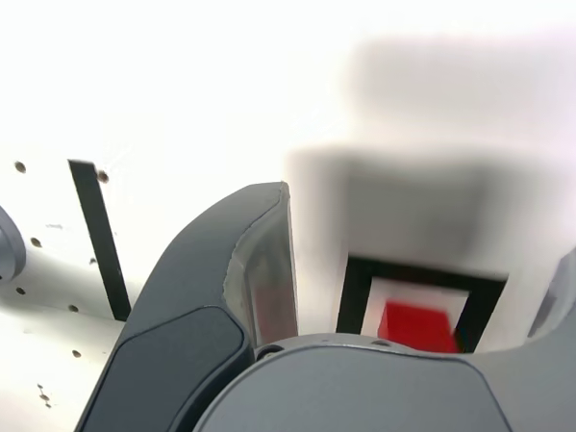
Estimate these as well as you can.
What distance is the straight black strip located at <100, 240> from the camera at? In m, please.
0.279 m or so.
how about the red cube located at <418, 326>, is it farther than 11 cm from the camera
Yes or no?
yes
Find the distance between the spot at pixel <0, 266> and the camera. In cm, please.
I'd estimate 29.4 cm.
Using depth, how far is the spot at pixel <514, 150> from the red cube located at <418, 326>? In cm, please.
It's about 11.7 cm.
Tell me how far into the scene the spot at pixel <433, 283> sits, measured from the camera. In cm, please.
The camera is 24.0 cm from the spot at pixel <433, 283>.
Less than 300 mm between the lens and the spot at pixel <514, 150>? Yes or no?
yes
